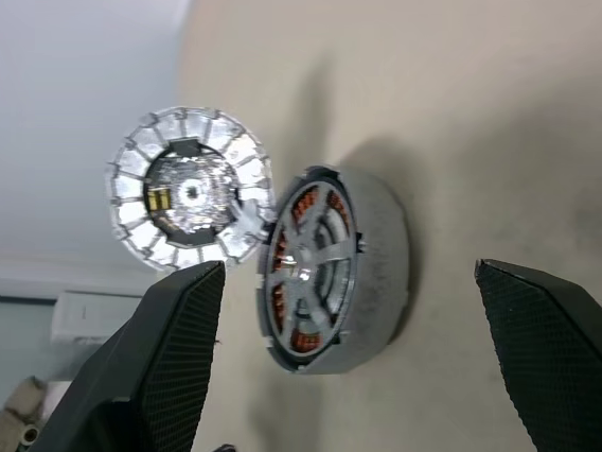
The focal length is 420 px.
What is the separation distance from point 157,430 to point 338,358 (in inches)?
4.47

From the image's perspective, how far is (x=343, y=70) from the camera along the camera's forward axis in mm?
239

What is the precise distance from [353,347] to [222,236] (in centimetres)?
9.3

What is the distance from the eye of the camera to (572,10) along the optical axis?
0.125m

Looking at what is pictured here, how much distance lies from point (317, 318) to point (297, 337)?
0.017 m

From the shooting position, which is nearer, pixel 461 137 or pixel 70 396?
pixel 70 396

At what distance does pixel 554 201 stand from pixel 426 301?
58 millimetres

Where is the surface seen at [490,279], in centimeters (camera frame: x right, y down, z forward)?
(4.3, 1.2, 9.5)

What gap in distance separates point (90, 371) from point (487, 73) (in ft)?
0.497

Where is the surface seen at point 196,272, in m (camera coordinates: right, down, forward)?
(-0.022, 0.010, 0.088)

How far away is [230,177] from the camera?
21.6 cm

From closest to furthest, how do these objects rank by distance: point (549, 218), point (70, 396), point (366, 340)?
point (70, 396) → point (549, 218) → point (366, 340)

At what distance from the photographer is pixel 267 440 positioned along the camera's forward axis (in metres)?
0.250

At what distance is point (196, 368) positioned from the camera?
0.077 m

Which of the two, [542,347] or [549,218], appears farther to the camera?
[549,218]

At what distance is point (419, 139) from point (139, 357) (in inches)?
5.74

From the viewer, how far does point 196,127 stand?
0.209m

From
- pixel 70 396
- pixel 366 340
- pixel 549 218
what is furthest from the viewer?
pixel 366 340

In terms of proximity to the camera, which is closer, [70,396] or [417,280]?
[70,396]

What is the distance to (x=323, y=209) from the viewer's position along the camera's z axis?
0.602ft

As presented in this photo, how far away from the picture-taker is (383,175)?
0.194m

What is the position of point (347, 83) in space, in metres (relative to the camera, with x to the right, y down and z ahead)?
(0.026, -0.079, 0.233)

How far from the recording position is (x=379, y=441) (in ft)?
0.546
